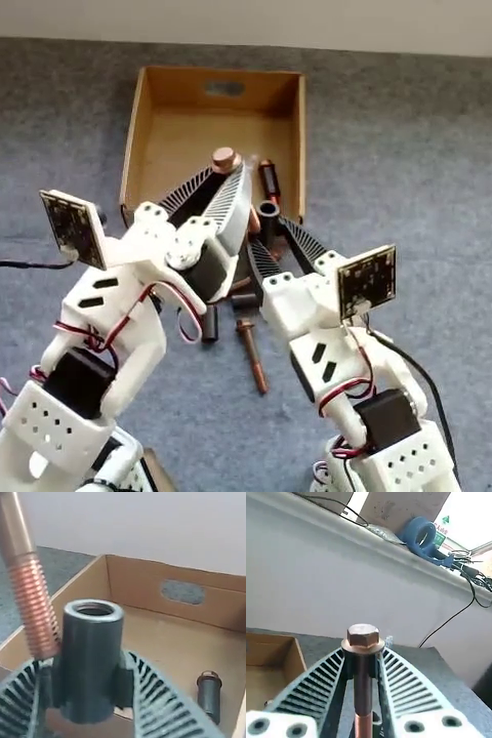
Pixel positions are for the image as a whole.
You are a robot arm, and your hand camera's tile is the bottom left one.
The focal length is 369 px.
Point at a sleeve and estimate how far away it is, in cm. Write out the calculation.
Location: (89, 657)
Edge pixels: (92, 598), (92, 723)
Apparent size = 723 − 598 = 125 px
True size ≈ 4.0 cm
Depth = focal length × true size ÷ apparent size = 369 × 4.0 ÷ 125 = 11.8 cm
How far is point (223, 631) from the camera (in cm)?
38.1
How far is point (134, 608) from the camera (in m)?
0.43
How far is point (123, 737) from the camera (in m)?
0.25
